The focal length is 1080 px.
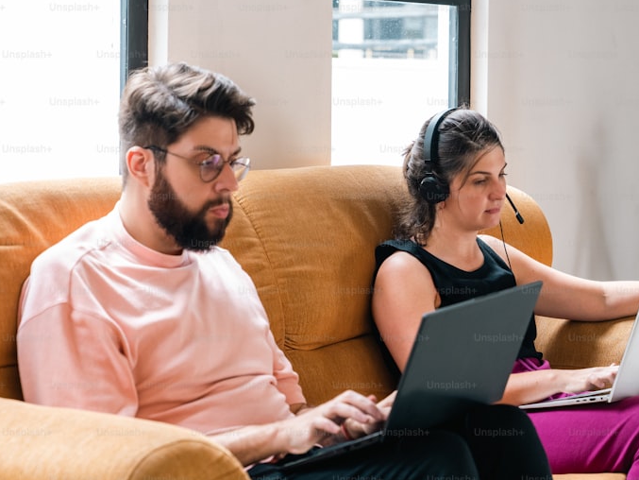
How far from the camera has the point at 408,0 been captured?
10.9 ft

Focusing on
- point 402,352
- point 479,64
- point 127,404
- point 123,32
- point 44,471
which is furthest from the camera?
point 479,64

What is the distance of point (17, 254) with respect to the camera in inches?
77.9

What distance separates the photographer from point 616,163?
3.66 metres

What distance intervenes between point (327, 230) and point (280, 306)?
0.73 ft

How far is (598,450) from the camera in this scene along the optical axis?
7.31ft

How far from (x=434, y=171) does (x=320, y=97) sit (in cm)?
55

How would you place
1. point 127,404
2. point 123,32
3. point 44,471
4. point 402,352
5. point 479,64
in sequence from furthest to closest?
point 479,64 → point 123,32 → point 402,352 → point 127,404 → point 44,471

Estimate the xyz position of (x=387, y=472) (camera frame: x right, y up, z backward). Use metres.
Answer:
(0.10, -0.35, -1.64)

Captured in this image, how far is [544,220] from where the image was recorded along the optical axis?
2974mm

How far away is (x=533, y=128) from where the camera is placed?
137 inches

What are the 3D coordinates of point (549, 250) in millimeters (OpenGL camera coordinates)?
(634, -30, -2958)

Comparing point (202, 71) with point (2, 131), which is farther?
point (2, 131)

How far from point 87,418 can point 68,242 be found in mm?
458

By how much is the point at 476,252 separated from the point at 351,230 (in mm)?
301

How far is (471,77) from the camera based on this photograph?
3.44m

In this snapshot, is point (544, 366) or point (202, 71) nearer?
point (202, 71)

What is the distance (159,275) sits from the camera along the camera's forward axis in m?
1.92

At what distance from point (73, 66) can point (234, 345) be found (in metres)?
1.01

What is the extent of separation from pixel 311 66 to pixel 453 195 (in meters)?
0.65

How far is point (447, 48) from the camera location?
346 cm

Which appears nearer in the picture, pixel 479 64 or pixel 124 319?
pixel 124 319

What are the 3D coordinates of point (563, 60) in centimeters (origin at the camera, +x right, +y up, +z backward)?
(80, 58, -352)
